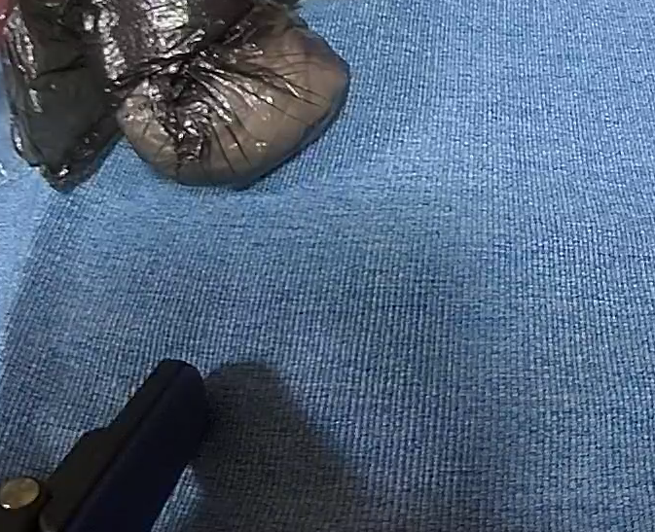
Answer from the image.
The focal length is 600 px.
The straight-line distance between the point at (x=401, y=67) and the black plastic bag seen at (x=167, y=12) is 7 cm.
Relative to the camera, the black plastic bag seen at (x=167, y=12) sits at a depth of 13 cm.
The range from the camera to the point at (x=544, y=14) is 17 cm.
The depth of the point at (x=352, y=390) is 11 cm.
